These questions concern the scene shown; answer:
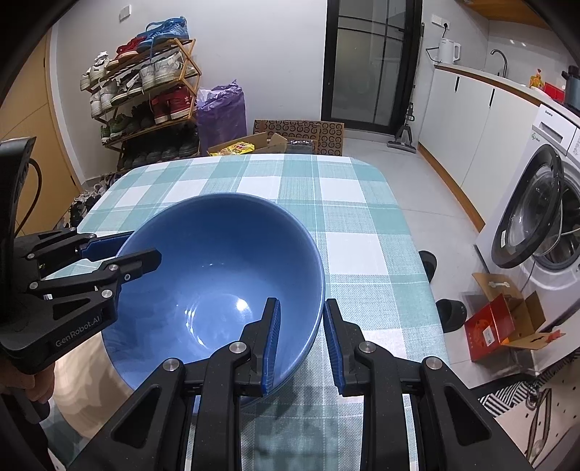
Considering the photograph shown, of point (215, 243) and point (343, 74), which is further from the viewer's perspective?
point (343, 74)

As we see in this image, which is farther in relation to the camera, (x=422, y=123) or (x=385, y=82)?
(x=422, y=123)

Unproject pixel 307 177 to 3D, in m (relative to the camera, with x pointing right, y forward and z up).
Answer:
(0.014, 0.411, 0.140)

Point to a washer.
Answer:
(536, 225)

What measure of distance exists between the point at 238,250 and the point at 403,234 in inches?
9.62

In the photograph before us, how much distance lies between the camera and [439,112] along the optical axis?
121.1cm

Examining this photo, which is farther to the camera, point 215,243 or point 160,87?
point 160,87

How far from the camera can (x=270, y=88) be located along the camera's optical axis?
36.73 inches

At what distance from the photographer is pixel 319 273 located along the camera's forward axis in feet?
0.438

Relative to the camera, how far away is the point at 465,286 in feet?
2.507

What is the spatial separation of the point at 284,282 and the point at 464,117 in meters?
1.589

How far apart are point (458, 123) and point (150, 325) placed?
1.743 meters

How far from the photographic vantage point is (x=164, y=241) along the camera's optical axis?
0.175m

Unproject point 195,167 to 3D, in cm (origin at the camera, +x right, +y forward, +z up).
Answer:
(-24.1, 44.5, 19.1)

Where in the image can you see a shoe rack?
(144, 94)

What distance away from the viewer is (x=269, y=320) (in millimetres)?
96

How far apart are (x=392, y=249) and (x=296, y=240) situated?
18.6 centimetres

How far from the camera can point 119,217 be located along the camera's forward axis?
334 mm

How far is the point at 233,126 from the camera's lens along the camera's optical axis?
90.7 cm
